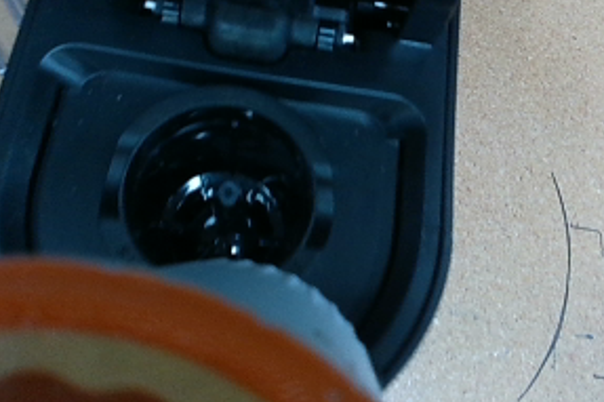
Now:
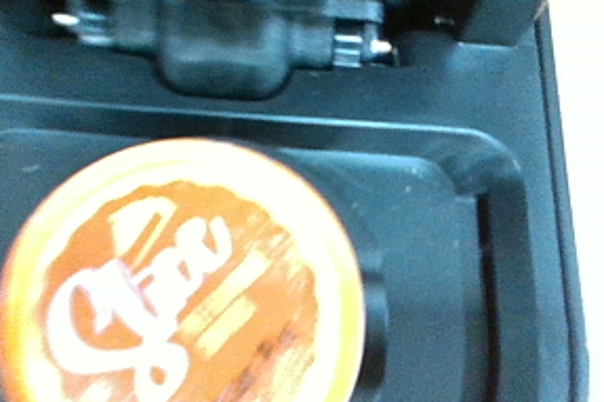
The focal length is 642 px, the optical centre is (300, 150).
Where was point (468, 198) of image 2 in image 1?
[394, 141]
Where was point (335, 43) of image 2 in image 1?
[319, 33]
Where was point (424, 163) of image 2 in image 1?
[368, 116]
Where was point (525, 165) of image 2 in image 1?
[429, 122]
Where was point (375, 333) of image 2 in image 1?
[323, 216]
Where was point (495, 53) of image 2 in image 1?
[420, 47]
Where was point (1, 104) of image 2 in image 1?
[105, 53]
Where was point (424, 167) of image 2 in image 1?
[368, 118]
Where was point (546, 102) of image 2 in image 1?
[449, 84]
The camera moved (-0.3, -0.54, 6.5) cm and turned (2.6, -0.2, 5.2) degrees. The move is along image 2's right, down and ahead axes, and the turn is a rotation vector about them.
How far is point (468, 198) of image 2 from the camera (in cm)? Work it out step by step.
Same point in image 1: (394, 141)
Lens distortion: small
Corrected for the turn = (394, 141) rotated by (-2.6, 0.2, -5.2) degrees = (396, 162)
Parallax in x = 396 - 468 = -72 px
Pixels from centre = 396 - 300 = 96 px
Depth = (focal length * move right - pixels from centre * move ahead) / parallax = (642 * (-0.3) - 96 * 6.5) / (-72) = (-192.6 - 624) / (-72) = -816.6 / (-72) = 11.3 cm
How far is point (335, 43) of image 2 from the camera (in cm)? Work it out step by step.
Same point in image 1: (319, 33)
Lens distortion: small
Corrected for the turn = (319, 33) rotated by (-2.6, 0.2, -5.2) degrees = (312, 61)
Parallax in x = 312 - 335 = -23 px
Pixels from centre = 312 - 300 = 12 px
Depth = (focal length * move right - pixels from centre * move ahead) / parallax = (642 * (-0.3) - 12 * 6.5) / (-23) = (-192.6 - 78) / (-23) = -270.6 / (-23) = 11.8 cm
